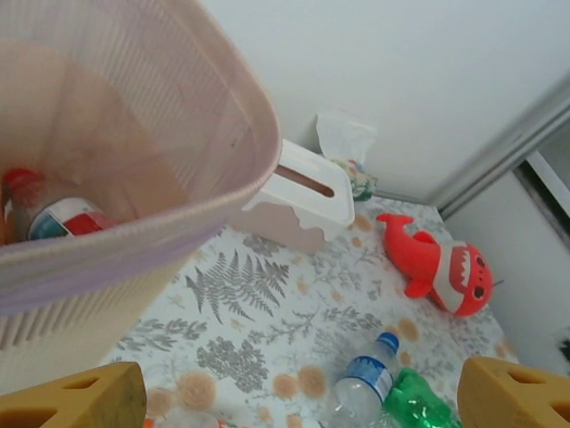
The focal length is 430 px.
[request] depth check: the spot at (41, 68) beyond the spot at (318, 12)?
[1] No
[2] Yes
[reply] 1
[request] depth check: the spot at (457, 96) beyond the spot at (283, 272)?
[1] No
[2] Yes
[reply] 2
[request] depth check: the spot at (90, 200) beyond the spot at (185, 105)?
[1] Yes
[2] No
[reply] 1
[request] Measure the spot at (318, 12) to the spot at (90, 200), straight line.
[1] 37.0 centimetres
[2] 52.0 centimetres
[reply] 1
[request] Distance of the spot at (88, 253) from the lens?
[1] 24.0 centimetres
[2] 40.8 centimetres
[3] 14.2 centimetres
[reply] 3
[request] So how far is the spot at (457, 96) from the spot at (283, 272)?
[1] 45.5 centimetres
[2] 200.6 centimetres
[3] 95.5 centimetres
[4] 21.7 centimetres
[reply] 1
